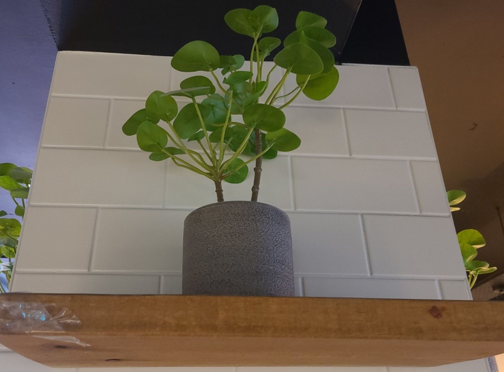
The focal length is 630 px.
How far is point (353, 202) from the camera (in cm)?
78.8
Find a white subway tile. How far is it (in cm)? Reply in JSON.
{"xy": [86, 283], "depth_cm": 71.1}
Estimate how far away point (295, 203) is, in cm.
78.0
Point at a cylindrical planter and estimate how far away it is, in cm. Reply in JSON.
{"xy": [237, 250], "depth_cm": 60.4}
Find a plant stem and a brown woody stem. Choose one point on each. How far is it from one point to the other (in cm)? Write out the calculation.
Plant stem: pixel (224, 130), depth ≈ 66.2 cm
Brown woody stem: pixel (257, 166), depth ≈ 68.0 cm
Gap across the image ≈ 5.0 cm
Depth gap = 68.0 - 66.2 = 1.8 cm
Straight-line distance = sqrt(gap across the image^2 + depth gap^2) = sqrt(5.0^2 + 1.8^2) = 5.3 cm
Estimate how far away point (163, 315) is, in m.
0.527
